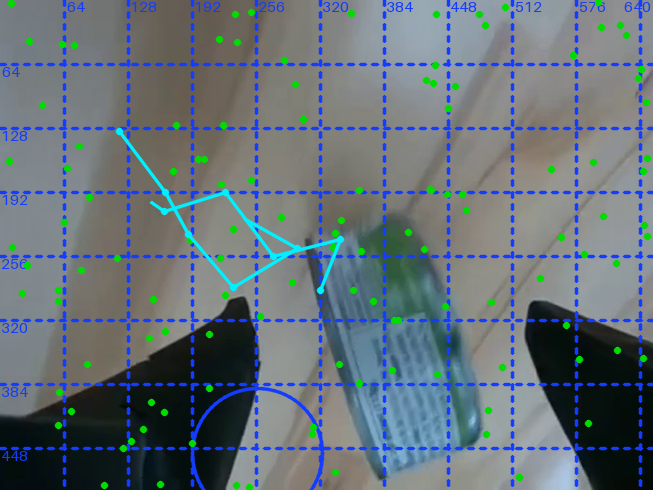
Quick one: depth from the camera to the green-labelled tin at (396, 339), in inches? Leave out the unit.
4.2
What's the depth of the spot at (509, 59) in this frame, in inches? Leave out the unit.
6.2
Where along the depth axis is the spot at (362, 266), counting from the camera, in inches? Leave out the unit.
4.6
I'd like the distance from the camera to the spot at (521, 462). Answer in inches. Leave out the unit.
10.0
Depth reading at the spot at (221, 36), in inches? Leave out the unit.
5.8
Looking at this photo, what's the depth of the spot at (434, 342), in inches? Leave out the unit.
4.2
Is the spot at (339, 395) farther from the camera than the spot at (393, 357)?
yes
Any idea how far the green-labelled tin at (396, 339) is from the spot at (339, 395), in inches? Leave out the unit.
4.8
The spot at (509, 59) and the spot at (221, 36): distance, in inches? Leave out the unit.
4.0
